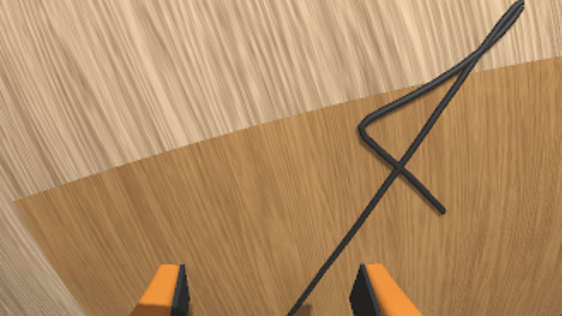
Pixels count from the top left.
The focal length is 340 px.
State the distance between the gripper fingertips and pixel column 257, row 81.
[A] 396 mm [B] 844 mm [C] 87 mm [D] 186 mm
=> C
